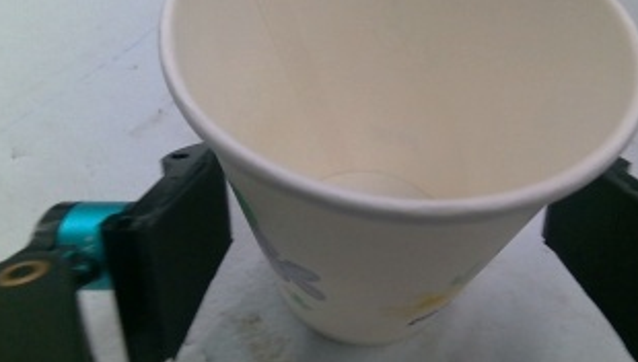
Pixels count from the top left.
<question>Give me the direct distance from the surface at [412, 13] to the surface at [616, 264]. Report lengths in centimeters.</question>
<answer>roughly 6.0 cm</answer>
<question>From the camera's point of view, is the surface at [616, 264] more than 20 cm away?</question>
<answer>no</answer>
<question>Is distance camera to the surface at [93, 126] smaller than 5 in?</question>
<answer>no</answer>
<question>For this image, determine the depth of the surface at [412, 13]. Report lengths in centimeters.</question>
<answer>roughly 8.8 cm</answer>
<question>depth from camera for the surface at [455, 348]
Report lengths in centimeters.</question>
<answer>roughly 11.6 cm</answer>
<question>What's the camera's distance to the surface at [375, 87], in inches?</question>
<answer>roughly 4.0 in</answer>
